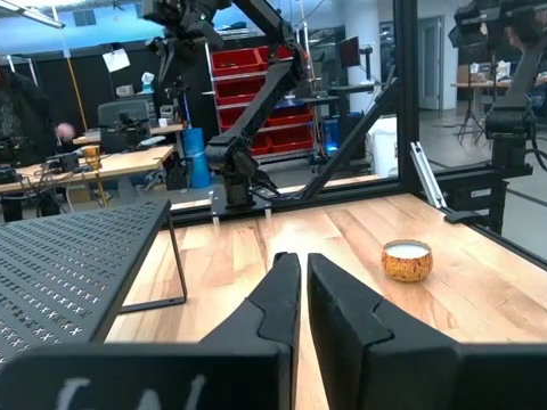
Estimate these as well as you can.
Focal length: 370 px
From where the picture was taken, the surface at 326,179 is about 0.77 metres away.
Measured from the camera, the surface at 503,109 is 0.75 metres away.
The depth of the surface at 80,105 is 4.14 metres.
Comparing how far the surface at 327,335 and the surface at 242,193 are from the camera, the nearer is the surface at 327,335.
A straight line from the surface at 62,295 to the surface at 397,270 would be 0.36 metres long.
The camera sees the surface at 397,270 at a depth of 0.46 metres.
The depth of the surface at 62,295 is 0.24 metres.
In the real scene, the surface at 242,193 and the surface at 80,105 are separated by 4.14 metres, point to point.
